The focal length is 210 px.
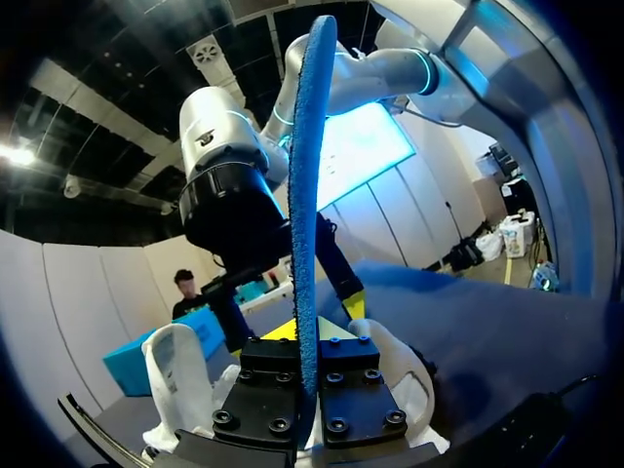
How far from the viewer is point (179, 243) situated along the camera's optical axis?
2.541 m

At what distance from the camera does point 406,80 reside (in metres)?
0.299

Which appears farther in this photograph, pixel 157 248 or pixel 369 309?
pixel 157 248

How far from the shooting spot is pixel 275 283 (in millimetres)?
2021

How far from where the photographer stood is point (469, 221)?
213.6 centimetres

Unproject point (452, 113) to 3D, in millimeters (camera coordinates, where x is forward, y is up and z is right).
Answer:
(325, 291, 330)

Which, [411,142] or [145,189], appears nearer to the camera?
[411,142]

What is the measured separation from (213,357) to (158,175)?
4.994 meters

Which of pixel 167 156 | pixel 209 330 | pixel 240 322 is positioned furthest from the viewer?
pixel 167 156

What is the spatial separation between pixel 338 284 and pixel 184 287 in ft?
6.447

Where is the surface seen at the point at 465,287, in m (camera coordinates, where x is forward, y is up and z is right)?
(0.259, -0.078, 0.252)

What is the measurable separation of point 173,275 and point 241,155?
2808 millimetres

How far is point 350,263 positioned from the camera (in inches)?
87.28

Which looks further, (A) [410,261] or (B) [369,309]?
(A) [410,261]

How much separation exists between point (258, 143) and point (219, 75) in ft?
12.982

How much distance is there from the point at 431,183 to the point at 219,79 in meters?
3.832

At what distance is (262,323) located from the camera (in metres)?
0.684

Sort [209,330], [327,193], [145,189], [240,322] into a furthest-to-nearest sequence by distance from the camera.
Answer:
[145,189], [327,193], [209,330], [240,322]

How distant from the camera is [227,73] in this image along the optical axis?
257.0cm

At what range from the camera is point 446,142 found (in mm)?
2117

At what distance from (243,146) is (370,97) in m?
0.277

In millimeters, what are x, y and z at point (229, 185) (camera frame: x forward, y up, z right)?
(116, 32, -49)

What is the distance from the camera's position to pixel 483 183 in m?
1.968
